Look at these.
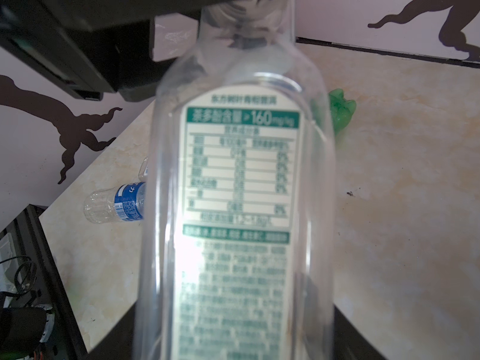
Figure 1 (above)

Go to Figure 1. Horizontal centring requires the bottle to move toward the right.
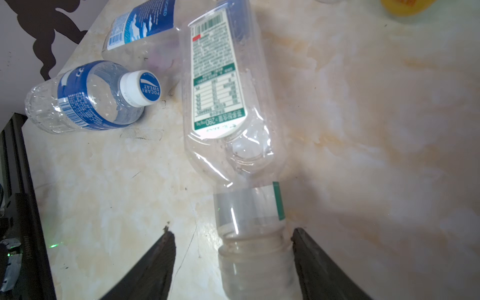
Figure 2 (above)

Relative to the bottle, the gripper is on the right.
